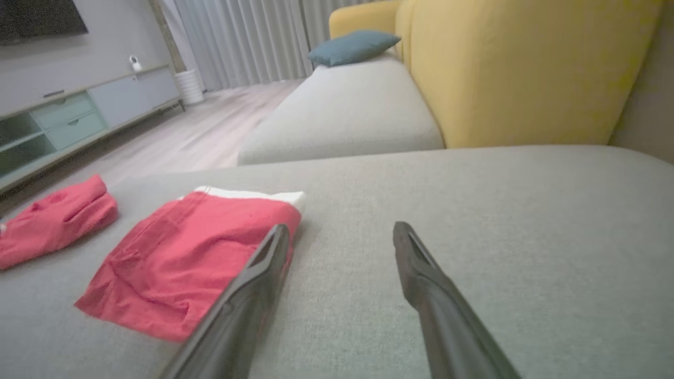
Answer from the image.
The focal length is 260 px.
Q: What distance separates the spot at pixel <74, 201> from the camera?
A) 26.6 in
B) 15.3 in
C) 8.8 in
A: B) 15.3 in
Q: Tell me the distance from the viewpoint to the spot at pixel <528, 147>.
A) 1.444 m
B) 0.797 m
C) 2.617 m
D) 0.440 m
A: D) 0.440 m
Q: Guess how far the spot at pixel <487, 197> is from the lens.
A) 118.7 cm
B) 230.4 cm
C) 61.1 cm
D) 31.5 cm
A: D) 31.5 cm
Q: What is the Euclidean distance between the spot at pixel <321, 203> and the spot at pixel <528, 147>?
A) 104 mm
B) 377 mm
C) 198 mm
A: B) 377 mm
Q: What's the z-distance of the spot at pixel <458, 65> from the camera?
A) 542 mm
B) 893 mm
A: A) 542 mm
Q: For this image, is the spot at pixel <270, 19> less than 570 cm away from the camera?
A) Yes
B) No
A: A) Yes
